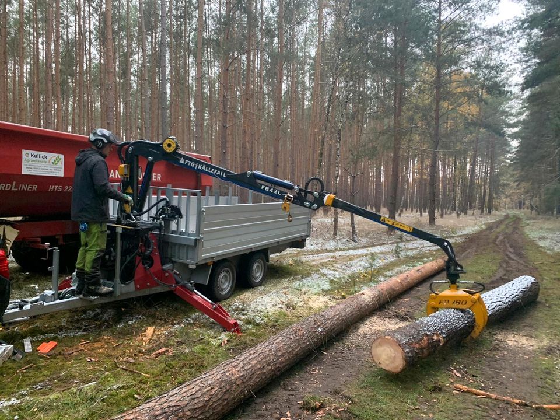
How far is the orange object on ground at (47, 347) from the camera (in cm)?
411.7
